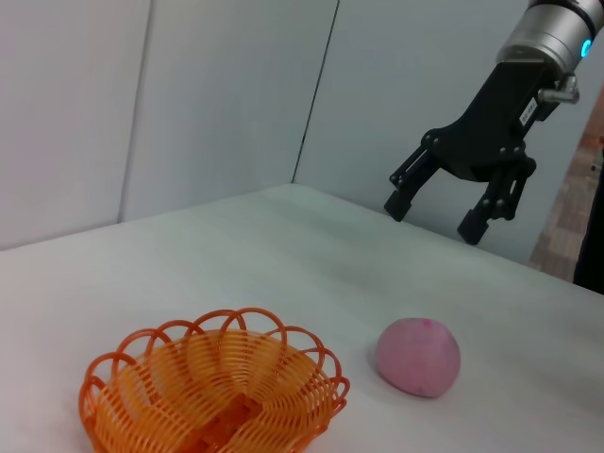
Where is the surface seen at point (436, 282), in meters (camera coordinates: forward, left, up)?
(0.656, -0.160, -0.061)

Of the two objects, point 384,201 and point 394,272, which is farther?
point 384,201

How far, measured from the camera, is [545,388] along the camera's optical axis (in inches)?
18.95

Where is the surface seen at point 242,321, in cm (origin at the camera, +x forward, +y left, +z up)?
(38.7, 3.6, -6.2)

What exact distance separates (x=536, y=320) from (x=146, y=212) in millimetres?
434

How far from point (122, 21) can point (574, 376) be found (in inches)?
19.91

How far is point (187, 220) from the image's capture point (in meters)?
0.655

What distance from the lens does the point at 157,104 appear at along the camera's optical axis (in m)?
0.580

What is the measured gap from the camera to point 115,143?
549 mm

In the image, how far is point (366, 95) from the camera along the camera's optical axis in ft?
2.836

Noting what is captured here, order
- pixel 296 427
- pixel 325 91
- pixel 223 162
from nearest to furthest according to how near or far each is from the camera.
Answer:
pixel 296 427 → pixel 223 162 → pixel 325 91

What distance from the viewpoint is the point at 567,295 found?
716 millimetres

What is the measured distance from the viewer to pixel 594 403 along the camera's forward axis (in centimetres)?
47.6

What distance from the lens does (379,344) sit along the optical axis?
1.448 feet

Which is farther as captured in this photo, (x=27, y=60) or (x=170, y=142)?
(x=170, y=142)

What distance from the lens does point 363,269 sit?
641mm

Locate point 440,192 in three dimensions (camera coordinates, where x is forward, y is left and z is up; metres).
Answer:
(0.859, -0.215, 0.056)

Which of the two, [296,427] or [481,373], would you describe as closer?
[296,427]

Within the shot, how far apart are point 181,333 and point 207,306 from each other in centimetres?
5.2

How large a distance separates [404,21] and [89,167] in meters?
0.511

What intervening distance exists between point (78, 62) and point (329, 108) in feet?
1.546

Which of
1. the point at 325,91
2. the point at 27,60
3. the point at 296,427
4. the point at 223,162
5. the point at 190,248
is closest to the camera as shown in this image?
the point at 296,427

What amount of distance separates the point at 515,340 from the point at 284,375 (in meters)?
0.284
